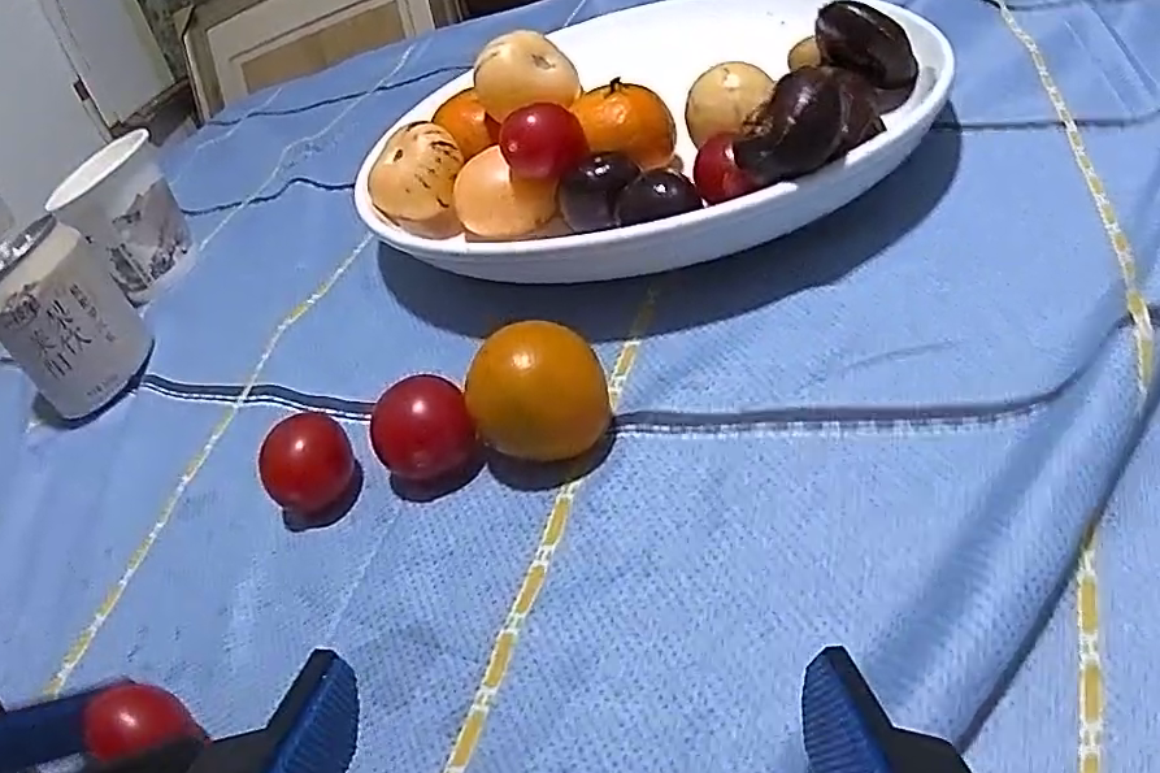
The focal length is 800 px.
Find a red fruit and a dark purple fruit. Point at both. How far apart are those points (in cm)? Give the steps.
Red fruit: pixel (422, 430), depth ≈ 21.3 cm
Dark purple fruit: pixel (660, 195), depth ≈ 24.2 cm
Difference in the image plane ≈ 10.1 cm
Depth difference = 24.2 - 21.3 = 2.9 cm
Distance = sqrt(difference in the image plane^2 + depth difference^2) = sqrt(10.1^2 + 2.9^2) = 10.5 cm
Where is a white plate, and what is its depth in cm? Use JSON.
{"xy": [660, 43], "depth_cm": 38.8}
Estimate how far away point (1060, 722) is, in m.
0.131
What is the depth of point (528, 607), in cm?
19.2
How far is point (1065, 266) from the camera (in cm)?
21.2
